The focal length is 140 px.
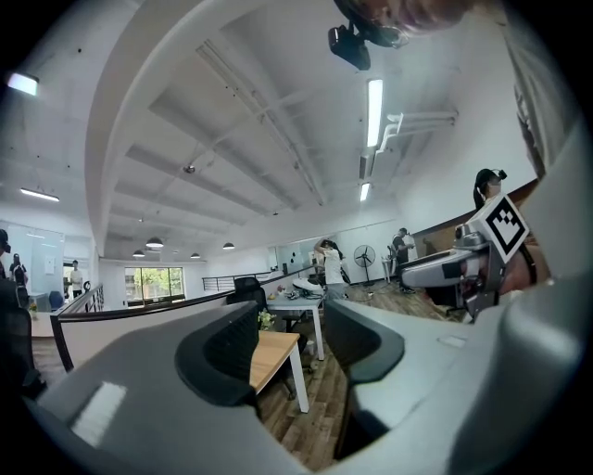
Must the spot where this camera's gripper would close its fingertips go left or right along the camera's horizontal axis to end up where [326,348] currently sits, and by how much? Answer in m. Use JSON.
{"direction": "right", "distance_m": 0.430}

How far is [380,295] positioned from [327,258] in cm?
254.1

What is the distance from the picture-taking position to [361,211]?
5341mm

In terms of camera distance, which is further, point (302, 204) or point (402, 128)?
point (302, 204)

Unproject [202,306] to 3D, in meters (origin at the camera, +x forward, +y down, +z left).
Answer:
(1.038, 0.632, 0.797)

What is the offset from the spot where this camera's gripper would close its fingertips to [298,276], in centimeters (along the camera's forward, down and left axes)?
(323.8, 94.3, -14.8)

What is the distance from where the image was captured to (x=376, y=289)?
12.360ft

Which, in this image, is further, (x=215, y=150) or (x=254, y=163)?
(x=254, y=163)

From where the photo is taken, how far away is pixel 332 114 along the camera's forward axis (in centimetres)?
194.3

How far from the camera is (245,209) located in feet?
18.870

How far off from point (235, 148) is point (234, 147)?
6.1cm

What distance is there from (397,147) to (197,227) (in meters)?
8.053

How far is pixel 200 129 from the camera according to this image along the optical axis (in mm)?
1935

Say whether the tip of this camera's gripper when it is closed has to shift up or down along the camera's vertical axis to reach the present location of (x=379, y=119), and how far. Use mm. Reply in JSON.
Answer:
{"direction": "up", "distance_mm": 1686}

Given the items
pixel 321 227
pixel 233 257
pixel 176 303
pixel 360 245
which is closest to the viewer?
pixel 176 303

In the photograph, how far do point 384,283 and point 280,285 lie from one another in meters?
3.906

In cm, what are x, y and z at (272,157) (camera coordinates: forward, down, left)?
(308.8, -187.9, 46.8)

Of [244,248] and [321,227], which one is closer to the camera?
[321,227]

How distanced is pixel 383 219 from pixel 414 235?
4.467ft

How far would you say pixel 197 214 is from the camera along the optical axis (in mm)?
4878

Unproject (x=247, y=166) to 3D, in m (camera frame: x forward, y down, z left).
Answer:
(3.252, -1.749, 1.128)

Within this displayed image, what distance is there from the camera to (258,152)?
2866 mm

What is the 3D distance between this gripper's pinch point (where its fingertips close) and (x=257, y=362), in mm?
773

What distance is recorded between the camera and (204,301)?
107.0cm

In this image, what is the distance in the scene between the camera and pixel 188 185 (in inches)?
134.80

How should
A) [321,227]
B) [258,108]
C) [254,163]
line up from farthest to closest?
1. [321,227]
2. [254,163]
3. [258,108]

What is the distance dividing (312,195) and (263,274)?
4056 millimetres
